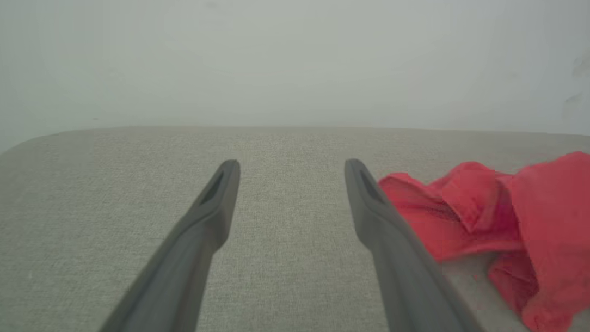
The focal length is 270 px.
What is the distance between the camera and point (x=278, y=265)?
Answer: ~21.9 centimeters
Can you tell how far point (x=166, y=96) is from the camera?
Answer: ~54.9 centimeters
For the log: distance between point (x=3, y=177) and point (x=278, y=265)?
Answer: ~35.0 centimeters
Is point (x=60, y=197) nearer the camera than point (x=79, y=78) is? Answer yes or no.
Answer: yes
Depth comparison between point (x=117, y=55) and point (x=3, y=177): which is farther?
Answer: point (x=117, y=55)
